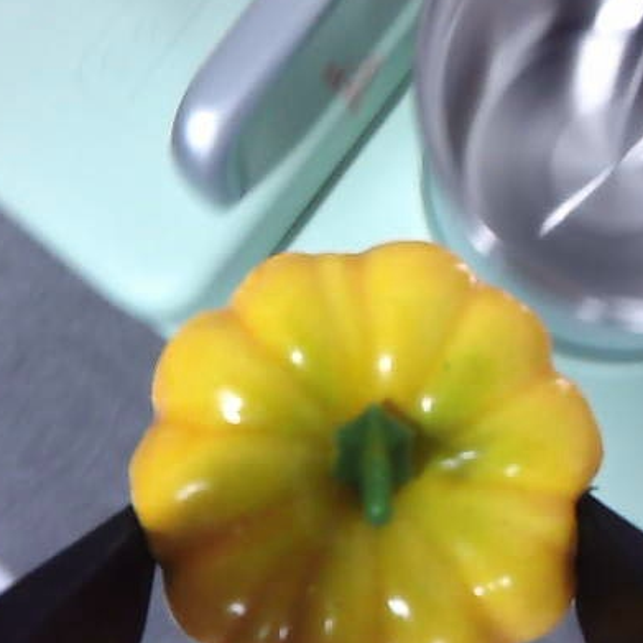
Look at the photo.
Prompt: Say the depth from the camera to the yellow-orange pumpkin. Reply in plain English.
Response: That's 9.9 centimetres.

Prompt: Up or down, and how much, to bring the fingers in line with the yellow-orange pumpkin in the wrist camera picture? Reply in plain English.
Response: Estimate: 2.1 centimetres up.

